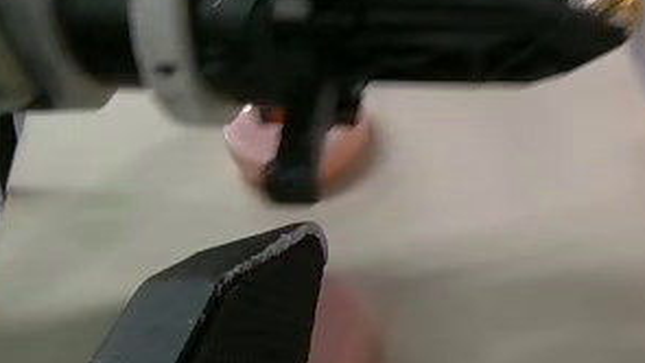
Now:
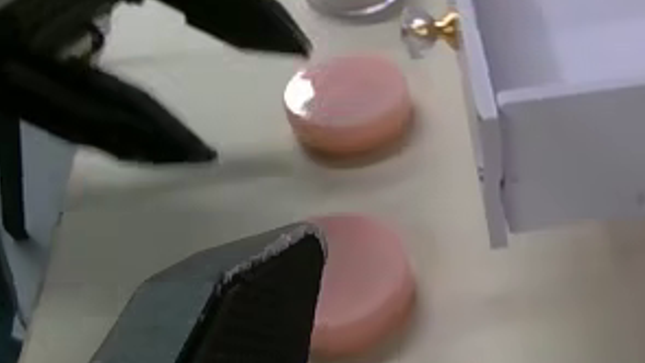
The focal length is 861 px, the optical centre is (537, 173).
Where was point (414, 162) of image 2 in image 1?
[377, 190]
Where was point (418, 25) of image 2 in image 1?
hidden
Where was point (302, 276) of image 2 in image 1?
on the gripper
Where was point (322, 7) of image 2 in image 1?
hidden
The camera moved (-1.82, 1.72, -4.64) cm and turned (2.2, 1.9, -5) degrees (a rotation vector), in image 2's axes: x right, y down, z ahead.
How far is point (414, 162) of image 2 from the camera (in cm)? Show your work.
In image 1: (377, 190)
Lens distortion: small
Corrected for the turn = (377, 190) rotated by (-2.2, -1.9, 5) degrees = (345, 208)
Disparity in x = 345 − 414 = -69 px
Pixels from centre = 345 − 537 = -192 px
Depth = (focal length × move right − pixels from centre × move ahead) / disparity = (861 × (-1.82) − (-192) × (-4.64)) / (-69) = (-1567.02 − 890.88) / (-69) = -2457.9 / (-69) = 35.6 cm
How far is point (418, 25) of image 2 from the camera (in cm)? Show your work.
In image 1: hidden, so can't triangulate
Estimated depth ≈ 26.5 cm
